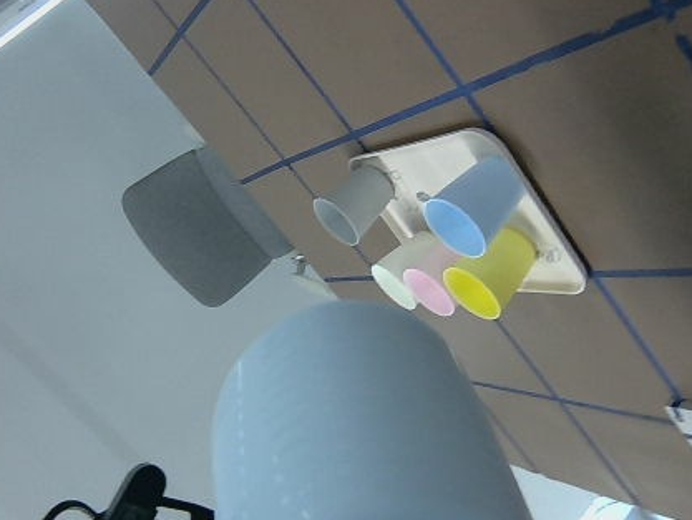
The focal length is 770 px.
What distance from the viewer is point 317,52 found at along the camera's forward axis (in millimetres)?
898

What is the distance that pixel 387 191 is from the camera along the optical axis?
3.243ft

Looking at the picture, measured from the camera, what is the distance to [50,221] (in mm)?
2311

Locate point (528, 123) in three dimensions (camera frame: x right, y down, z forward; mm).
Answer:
(167, -124, 723)

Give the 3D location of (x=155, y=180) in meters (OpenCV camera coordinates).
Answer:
(-0.533, -0.222, 2.161)

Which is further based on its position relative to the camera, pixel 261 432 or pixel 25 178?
pixel 25 178

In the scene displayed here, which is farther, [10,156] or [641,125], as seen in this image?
[10,156]

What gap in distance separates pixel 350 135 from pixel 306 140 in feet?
0.382

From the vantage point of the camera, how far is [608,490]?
1.198m

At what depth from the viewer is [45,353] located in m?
2.292

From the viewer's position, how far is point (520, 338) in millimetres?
1046

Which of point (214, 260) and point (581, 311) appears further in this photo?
point (214, 260)

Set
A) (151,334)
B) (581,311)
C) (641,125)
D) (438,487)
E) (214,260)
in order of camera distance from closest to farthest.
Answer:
(438,487)
(641,125)
(581,311)
(214,260)
(151,334)

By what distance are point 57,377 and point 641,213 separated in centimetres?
200.5

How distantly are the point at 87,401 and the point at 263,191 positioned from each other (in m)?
1.295

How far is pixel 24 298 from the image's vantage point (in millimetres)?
2275

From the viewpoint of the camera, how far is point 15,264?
2271mm

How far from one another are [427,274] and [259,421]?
771 mm

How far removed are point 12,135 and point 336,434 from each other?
7.868 feet

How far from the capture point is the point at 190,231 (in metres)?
2.194

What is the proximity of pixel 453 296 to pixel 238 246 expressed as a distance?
4.648 feet

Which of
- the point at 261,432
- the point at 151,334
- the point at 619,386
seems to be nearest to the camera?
the point at 261,432

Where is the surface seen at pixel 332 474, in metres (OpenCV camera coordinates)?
(-0.002, 0.036, 0.127)
